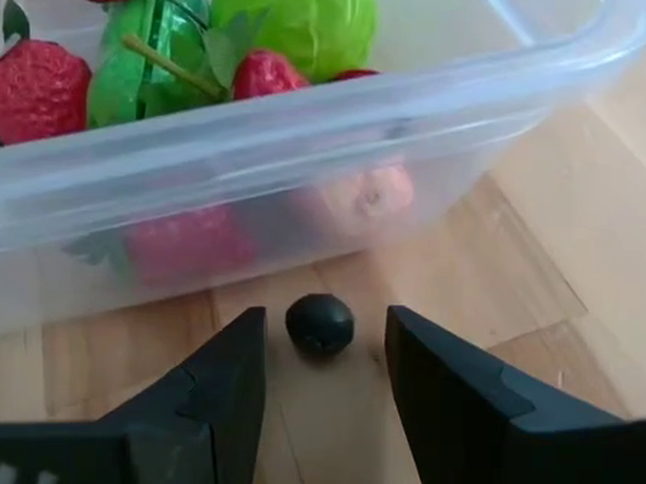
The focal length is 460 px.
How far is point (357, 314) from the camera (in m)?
0.116
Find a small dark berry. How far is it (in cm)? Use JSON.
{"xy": [320, 327], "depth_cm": 10.4}
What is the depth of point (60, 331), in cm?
11.5
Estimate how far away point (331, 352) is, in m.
0.109
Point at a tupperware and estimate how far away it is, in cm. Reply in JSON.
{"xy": [423, 93], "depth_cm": 6.7}
